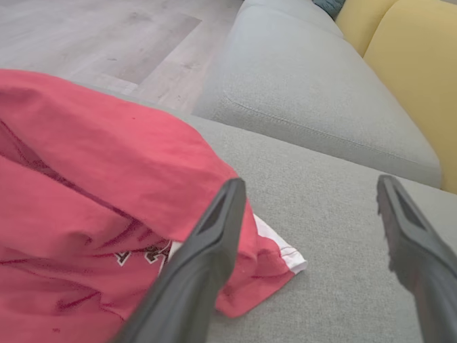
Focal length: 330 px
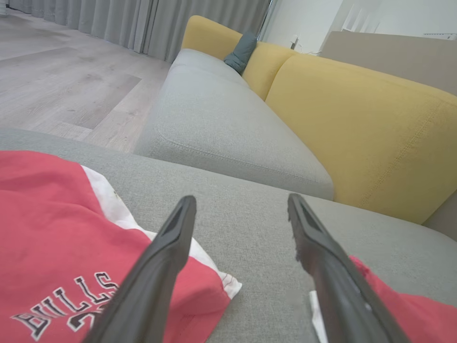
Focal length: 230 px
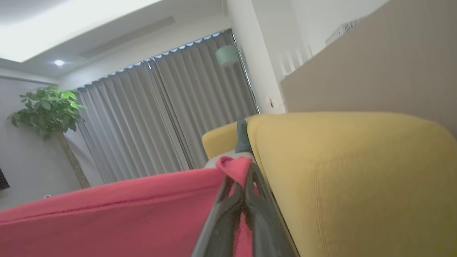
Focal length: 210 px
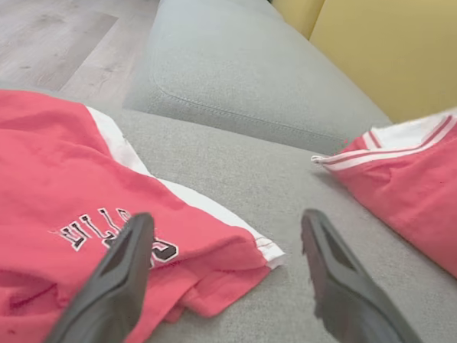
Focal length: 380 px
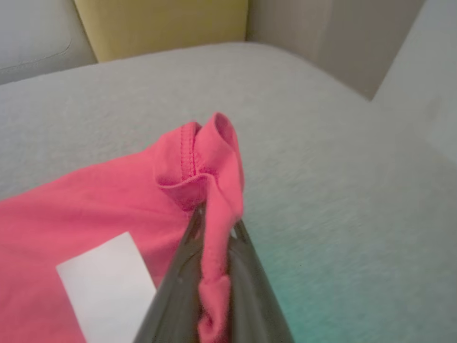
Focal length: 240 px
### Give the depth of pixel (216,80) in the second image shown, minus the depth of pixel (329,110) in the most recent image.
969 mm

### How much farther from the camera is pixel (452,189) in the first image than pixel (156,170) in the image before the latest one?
365 mm

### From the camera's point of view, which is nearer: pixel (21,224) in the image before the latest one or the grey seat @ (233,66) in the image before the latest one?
pixel (21,224) in the image before the latest one

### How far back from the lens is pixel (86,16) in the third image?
2779 mm

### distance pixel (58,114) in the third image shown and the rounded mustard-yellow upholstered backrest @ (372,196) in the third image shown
3615 mm

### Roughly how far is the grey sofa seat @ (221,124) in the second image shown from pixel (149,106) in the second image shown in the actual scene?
1148 mm

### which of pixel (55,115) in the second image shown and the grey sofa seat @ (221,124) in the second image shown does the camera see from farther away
pixel (55,115) in the second image shown

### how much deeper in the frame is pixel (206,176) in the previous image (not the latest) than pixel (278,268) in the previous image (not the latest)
75 mm

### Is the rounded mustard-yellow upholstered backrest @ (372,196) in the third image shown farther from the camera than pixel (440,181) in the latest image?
yep

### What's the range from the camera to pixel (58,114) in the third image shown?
2903 mm

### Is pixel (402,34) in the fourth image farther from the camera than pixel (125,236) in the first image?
yep

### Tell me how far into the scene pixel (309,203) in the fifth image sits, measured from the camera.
173 mm

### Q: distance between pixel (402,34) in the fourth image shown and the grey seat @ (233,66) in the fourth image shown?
529 mm

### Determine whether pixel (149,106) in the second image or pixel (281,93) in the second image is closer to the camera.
pixel (281,93) in the second image

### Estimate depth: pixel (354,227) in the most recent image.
165 mm

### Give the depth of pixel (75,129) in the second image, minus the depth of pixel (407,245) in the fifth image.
897 mm

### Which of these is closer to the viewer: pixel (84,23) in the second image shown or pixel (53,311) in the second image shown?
pixel (53,311) in the second image shown

